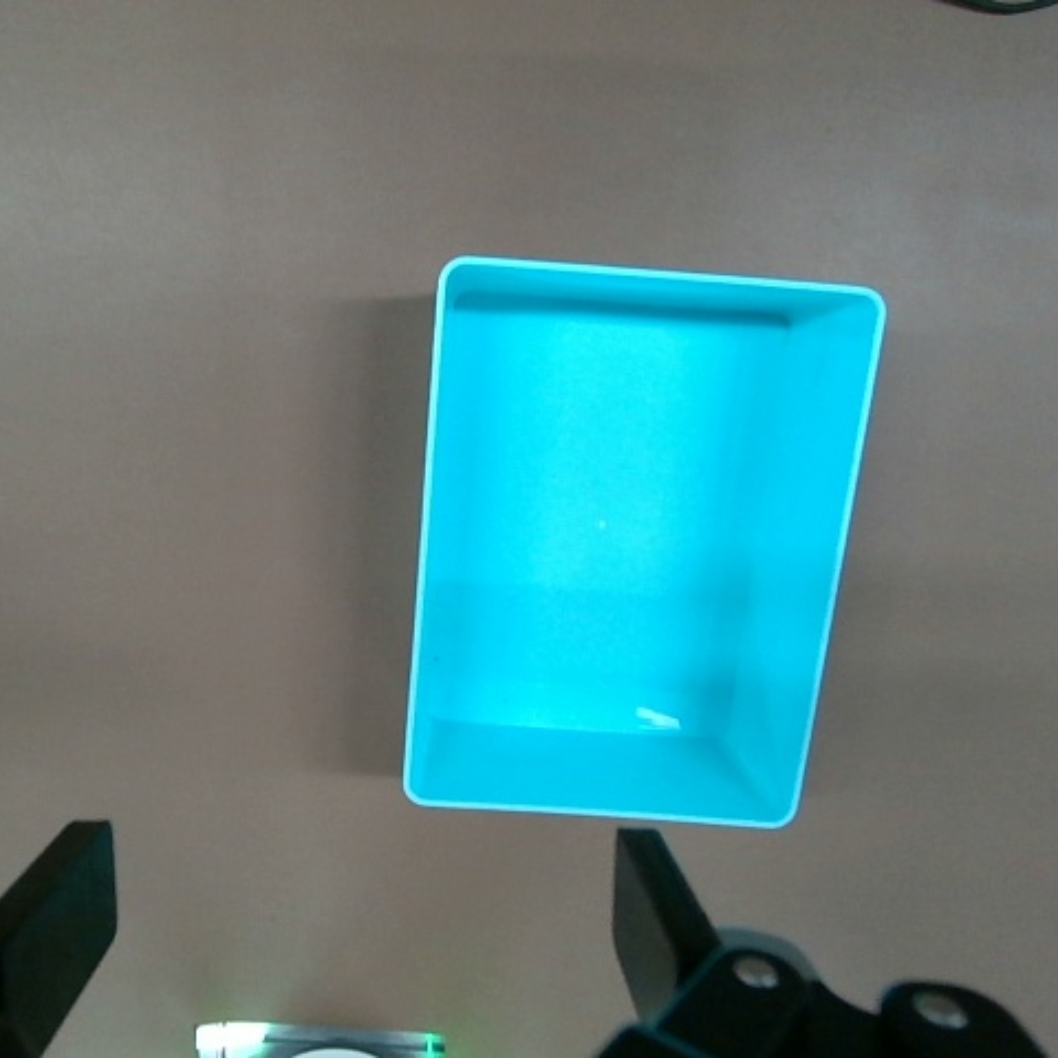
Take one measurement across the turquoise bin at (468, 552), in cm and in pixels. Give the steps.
Real span: about 25.9 cm
Edges: (422, 529), (842, 559)
Span in the image = sqrt((842 - 422)^2 + (559 - 529)^2) = 421 px
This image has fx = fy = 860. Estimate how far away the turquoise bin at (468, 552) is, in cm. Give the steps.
Depth = focal length * real span / span in the image = 860 * 25.9 / 421 = 52.9 cm
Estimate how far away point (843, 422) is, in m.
0.49
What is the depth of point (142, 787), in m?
0.62
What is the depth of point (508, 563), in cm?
58.2
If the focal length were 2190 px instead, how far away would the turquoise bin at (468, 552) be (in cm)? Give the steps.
Depth = focal length * real span / span in the image = 2190 * 25.9 / 421 = 134.7 cm
